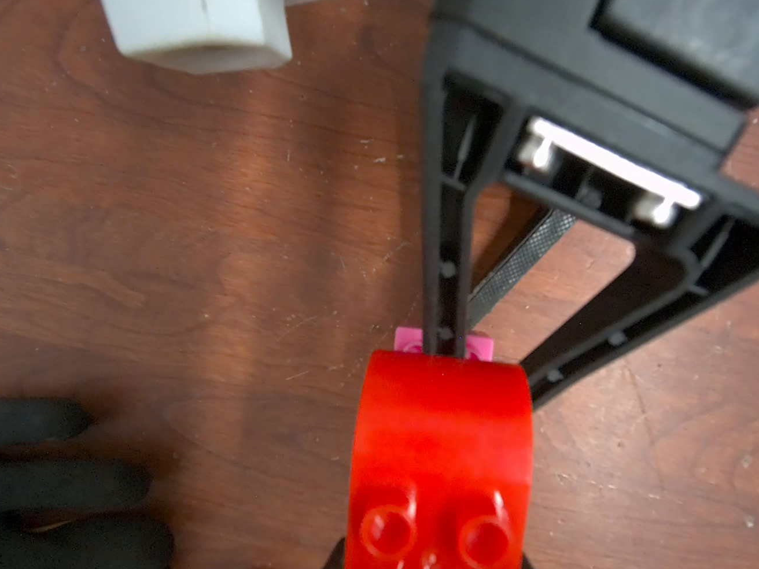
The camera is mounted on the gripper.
<question>What is the forward (approach-axis) distance from the jaw tips to the black glove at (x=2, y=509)?</question>
<answer>Around 1.8 inches</answer>
<question>What left-right and up-down translation of the end effector aligns it with the curved red lego brick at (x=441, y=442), leaving depth alone?</question>
<answer>Right 0.1 inches, up 1.5 inches</answer>
<question>Does the black glove lie on the left-hand or right-hand side of the gripper?</question>
<answer>Left</answer>
